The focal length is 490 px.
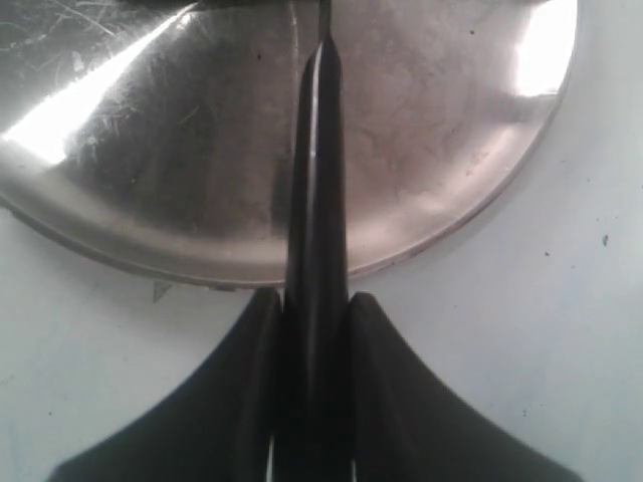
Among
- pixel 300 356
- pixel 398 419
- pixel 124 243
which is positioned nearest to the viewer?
pixel 398 419

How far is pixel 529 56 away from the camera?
0.212 m

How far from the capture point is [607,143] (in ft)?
0.712

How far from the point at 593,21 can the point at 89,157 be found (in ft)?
0.736

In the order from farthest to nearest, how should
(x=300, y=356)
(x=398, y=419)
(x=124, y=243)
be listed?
(x=124, y=243)
(x=300, y=356)
(x=398, y=419)

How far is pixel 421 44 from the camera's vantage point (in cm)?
20.6

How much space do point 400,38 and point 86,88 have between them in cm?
12.3

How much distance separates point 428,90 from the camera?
0.202 m

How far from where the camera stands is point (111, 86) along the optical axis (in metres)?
0.181

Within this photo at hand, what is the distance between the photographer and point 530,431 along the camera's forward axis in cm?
18.6

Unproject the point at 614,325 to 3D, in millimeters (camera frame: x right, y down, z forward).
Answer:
(117, 43, 199)

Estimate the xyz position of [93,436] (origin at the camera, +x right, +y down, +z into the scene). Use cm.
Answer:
(-7.5, 7.2, 16.5)

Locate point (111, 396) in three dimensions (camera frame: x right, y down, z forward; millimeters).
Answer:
(-70, 60, 168)

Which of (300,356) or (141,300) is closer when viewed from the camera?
(300,356)

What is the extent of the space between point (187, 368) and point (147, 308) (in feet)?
0.082

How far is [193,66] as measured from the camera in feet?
0.613

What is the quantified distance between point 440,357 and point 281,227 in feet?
0.255

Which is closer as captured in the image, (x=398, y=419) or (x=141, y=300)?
(x=398, y=419)

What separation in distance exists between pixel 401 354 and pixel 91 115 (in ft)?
0.472

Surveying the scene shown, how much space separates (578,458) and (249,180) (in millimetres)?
160

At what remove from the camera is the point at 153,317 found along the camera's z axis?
17.5 cm

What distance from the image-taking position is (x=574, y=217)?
8.15 inches

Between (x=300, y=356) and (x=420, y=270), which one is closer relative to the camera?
(x=300, y=356)
